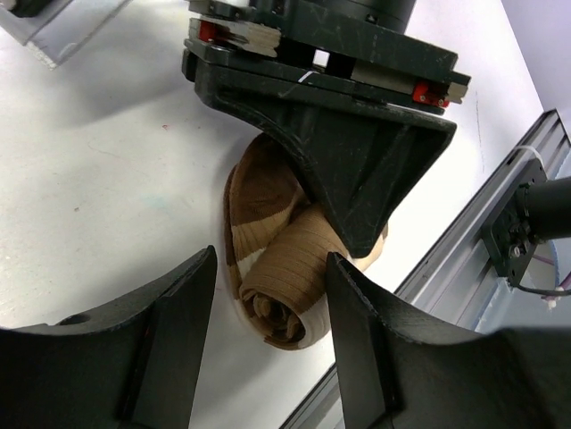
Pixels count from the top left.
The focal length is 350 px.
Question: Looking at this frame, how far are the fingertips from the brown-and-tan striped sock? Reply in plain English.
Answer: roughly 2.8cm

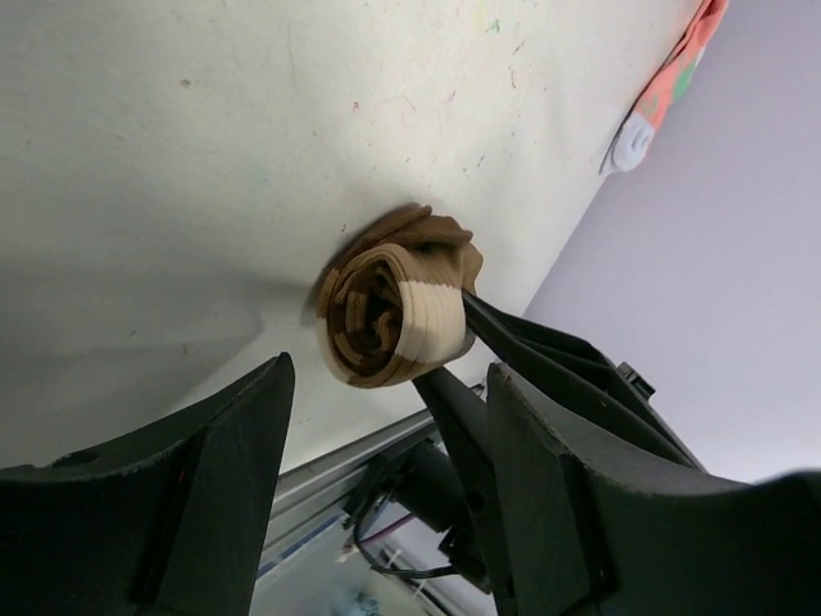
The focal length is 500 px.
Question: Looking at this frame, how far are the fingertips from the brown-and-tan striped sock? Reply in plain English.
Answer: roughly 2.5cm

